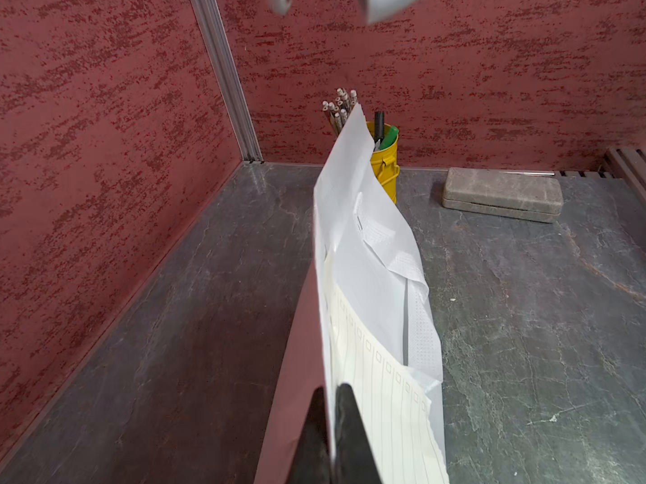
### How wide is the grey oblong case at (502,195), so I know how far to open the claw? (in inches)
2.9 in

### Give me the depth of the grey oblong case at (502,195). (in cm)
45.8 cm

